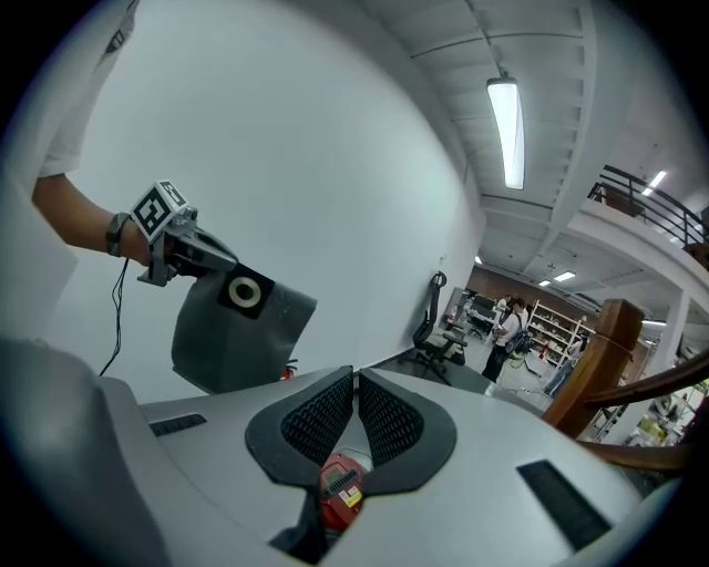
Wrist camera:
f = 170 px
The round collar at (243,291) — depth?
[1] 9.6 inches
[2] 5.1 inches
1
How far is pixel (414,158) from me, looking through this camera?
[1] 11.0 inches
[2] 36.2 inches
[3] 19.9 inches
[4] 65.7 inches
2
Guess how far pixel (473,173) is from the lens.
[1] 63.8 inches
[2] 30.4 inches
[3] 44.0 inches
[4] 92.4 inches
1
